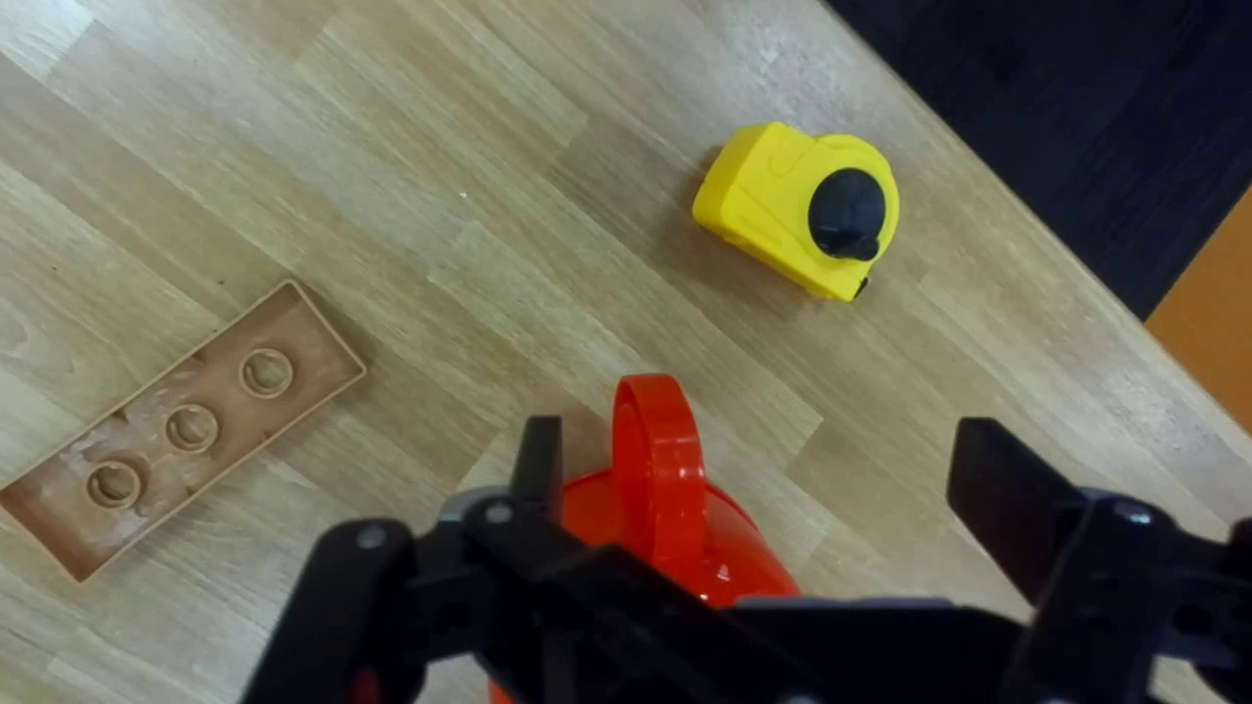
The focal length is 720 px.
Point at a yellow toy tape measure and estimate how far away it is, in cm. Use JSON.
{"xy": [773, 210], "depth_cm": 24.1}
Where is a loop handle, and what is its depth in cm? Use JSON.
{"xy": [678, 479], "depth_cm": 18.9}
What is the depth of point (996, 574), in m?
0.309
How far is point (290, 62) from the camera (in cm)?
24.2
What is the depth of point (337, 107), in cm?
24.6
